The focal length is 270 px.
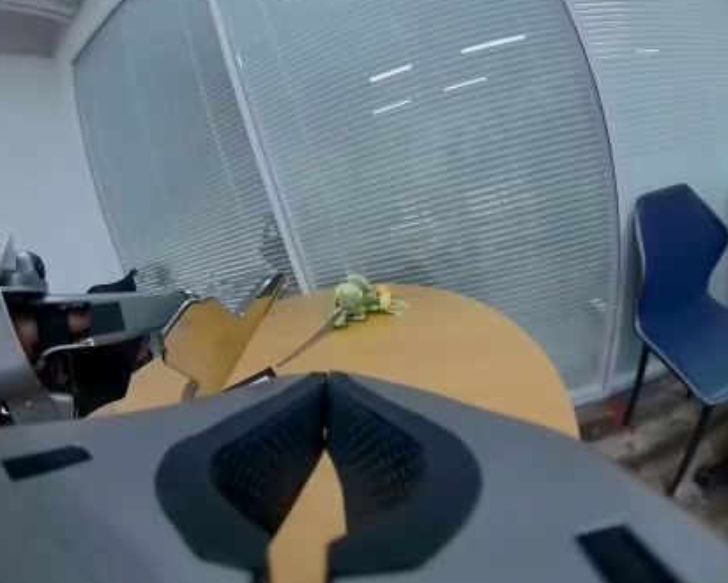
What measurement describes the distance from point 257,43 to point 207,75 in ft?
0.776

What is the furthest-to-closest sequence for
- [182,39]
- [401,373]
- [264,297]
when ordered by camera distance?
[182,39]
[401,373]
[264,297]

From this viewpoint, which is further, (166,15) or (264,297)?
(166,15)

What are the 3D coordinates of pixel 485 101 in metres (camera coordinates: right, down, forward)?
(0.359, -0.509, 0.608)

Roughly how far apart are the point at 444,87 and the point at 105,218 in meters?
1.728

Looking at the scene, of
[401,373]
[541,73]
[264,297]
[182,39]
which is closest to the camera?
[264,297]

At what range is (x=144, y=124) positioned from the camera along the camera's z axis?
77.3 centimetres

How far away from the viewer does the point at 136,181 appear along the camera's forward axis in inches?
35.43

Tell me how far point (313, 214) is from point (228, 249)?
0.409 metres

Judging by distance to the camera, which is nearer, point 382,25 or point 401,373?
point 401,373

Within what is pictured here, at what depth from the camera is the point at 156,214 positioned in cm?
95.9

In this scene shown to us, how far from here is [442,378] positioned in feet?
1.366

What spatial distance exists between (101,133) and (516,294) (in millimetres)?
1999

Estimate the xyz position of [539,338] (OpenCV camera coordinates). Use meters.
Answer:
(0.624, 0.182, 0.896)

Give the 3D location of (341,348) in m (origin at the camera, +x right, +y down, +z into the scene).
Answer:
(-0.045, 0.121, 0.563)

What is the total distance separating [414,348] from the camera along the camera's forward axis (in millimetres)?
505

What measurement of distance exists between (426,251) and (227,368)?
2.400 feet

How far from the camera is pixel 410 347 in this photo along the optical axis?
1.682 feet

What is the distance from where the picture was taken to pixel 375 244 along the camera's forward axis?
33.34 inches

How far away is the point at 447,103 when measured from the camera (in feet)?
2.057

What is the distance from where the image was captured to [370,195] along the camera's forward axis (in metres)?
0.780

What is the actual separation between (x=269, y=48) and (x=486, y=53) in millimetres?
679

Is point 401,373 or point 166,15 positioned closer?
point 401,373
